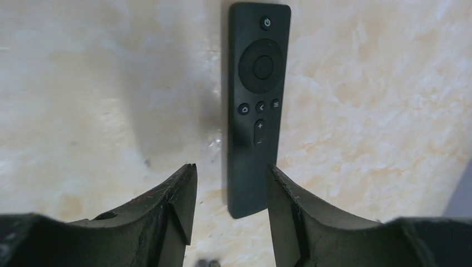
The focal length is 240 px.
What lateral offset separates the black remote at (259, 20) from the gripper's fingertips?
Right: 1.7 centimeters.
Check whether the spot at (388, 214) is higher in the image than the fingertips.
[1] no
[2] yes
1
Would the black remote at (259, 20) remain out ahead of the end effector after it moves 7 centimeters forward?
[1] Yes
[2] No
2
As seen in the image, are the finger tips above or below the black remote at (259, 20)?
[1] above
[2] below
2
